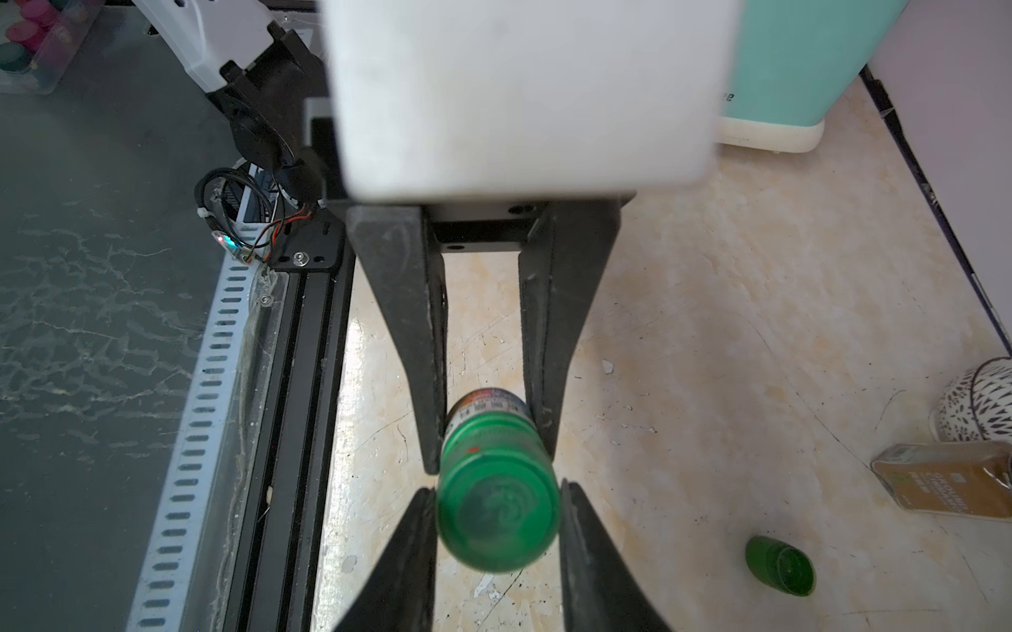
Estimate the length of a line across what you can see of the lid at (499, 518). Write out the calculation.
Actual size ≈ 3.3 cm
Endpoints: (495, 448), (502, 571)
Size in pixels = √((502 - 495)² + (571 - 448)²) = 123 px
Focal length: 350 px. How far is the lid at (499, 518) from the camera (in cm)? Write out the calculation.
Depth = focal length × actual size / size in pixels = 350 × 3.3 / 123 = 9.4 cm
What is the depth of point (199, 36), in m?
0.243
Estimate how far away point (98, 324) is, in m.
0.342
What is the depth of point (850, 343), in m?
0.375
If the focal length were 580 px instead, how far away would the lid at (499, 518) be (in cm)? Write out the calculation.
Depth = focal length × actual size / size in pixels = 580 × 3.3 / 123 = 15.6 cm
